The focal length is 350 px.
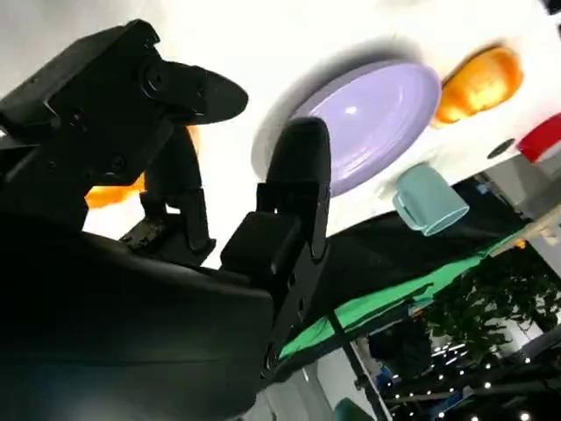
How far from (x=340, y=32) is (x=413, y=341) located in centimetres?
370.8

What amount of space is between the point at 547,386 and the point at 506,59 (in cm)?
567.2

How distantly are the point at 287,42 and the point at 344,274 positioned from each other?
0.78 meters

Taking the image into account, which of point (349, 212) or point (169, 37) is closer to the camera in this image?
point (169, 37)

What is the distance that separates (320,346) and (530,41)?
1056 millimetres

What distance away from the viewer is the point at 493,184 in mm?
1115

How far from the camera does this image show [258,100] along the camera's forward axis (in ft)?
0.89

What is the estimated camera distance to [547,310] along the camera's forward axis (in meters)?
3.59

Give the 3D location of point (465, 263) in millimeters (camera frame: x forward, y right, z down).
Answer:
(1108, 601, 162)

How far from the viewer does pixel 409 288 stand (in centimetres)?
105.1

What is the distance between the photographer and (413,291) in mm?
1126

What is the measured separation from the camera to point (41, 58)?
176 millimetres

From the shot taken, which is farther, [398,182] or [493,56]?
[398,182]

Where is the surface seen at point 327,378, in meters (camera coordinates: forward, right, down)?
(1.691, 0.230, 0.816)

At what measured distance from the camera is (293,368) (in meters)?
1.21

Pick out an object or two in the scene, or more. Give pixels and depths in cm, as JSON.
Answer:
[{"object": "mug", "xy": [429, 206], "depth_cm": 50.2}, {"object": "plate", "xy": [377, 123], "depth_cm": 37.0}]

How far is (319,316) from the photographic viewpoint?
0.91 meters

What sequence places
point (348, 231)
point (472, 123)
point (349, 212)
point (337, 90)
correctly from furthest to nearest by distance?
point (348, 231), point (349, 212), point (472, 123), point (337, 90)
